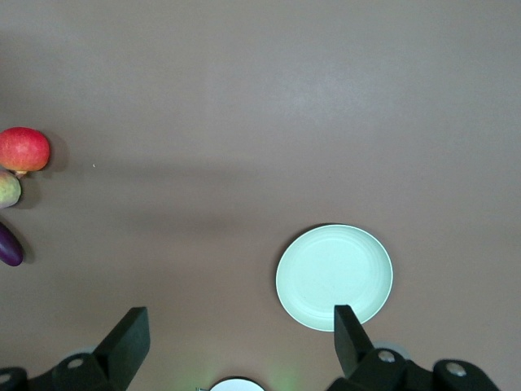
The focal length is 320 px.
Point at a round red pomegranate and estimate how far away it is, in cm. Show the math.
Position in the image: (24, 147)
Edges: (24, 127), (24, 173)
Size in the image = 173 − 127 = 46 px
Physical size ≈ 7.8 cm
Distance from the camera = focal length × physical size ÷ size in the image = 320 × 7.8 ÷ 46 = 54.3 cm
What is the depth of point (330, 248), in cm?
61.0
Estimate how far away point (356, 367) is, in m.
0.105
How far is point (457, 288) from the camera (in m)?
0.631
